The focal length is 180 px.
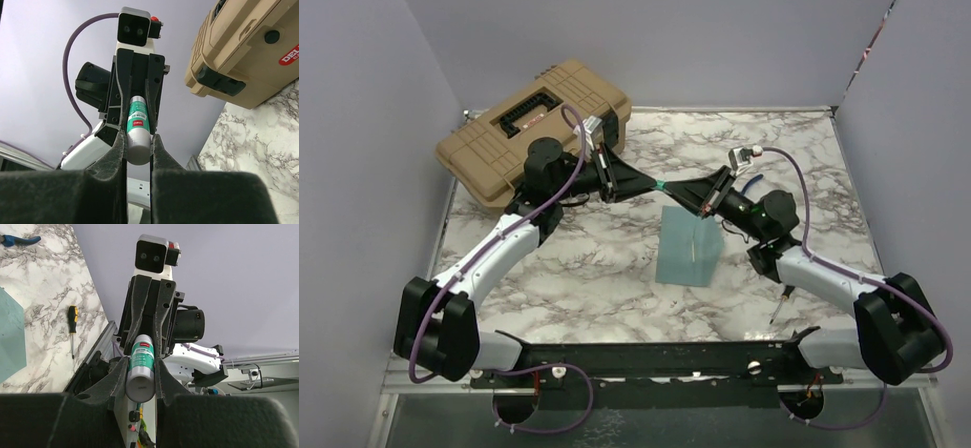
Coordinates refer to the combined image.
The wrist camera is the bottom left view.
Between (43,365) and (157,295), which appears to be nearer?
(157,295)

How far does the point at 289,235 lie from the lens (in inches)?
22.53

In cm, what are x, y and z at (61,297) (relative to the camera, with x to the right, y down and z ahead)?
(-25.7, -11.8, 52.1)

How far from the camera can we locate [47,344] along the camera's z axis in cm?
44.9

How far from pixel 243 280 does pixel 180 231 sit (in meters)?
0.286

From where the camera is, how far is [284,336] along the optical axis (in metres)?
0.773

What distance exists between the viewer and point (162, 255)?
0.248 m

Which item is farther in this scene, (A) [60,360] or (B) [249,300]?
(B) [249,300]

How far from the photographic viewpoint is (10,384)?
34.7 cm

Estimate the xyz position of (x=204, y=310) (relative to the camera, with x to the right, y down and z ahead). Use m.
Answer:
(0.218, -0.114, 0.750)

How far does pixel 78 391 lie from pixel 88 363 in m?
0.102

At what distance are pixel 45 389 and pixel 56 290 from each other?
0.863 ft

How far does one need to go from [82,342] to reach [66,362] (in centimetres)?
10.7

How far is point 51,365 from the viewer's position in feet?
1.485

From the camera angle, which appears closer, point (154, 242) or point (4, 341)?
point (154, 242)

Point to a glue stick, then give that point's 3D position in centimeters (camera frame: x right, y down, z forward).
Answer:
[141, 364], at (-0.6, 1.7, 12.1)

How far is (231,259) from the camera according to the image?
634mm

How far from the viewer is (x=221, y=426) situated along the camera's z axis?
0.097ft
